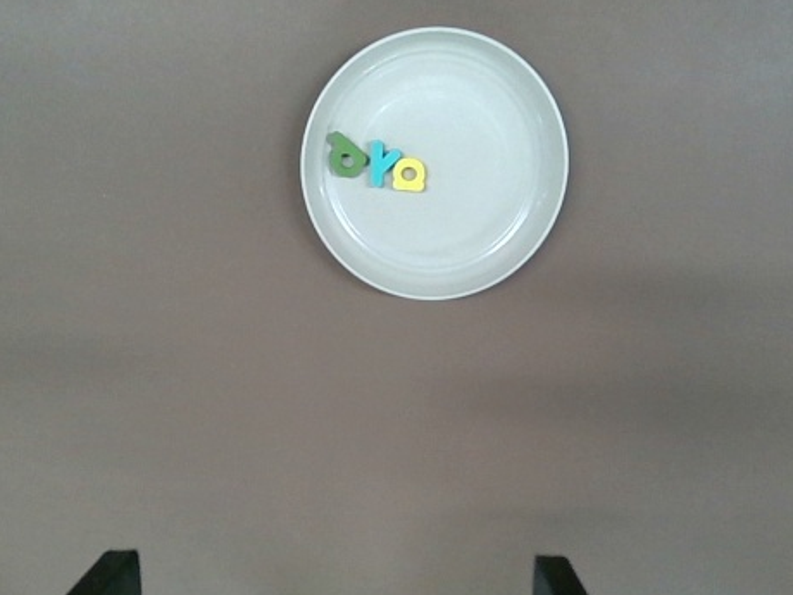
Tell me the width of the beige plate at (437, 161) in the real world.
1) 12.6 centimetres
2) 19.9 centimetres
2
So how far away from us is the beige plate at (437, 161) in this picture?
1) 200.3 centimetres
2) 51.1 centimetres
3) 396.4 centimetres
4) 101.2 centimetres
2
